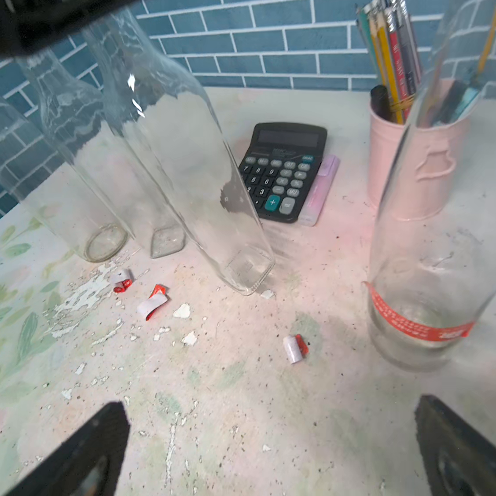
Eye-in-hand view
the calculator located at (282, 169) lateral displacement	2.5 cm right
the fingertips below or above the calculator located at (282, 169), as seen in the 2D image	below
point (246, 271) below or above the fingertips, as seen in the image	above
